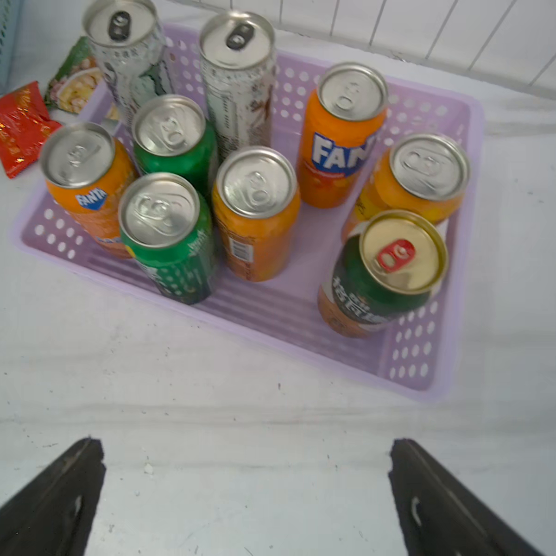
- fingertip move to the orange can located at x=87, y=167 (L/R, U/D, F/B): 11.8cm left, then 5.4cm up, then 17.1cm forward
- the lilac basket located at x=405, y=360 distance from fingertips: 20.3cm
- move to the red packet located at x=15, y=122 in tool frame: 27.8cm left, then 7.7cm up, then 34.1cm forward
- EE-frame delta to the silver can located at x=238, y=53: 0.9cm left, then 12.2cm up, then 19.4cm forward
